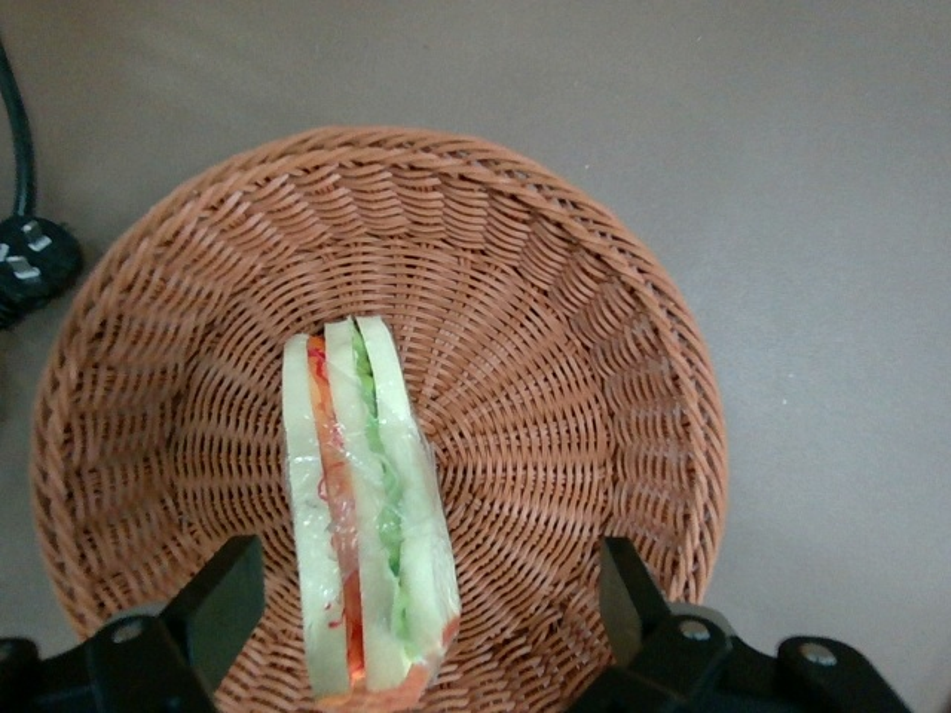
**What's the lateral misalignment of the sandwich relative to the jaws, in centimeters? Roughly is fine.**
3 cm left

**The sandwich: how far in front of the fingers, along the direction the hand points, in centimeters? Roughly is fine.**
roughly 3 cm

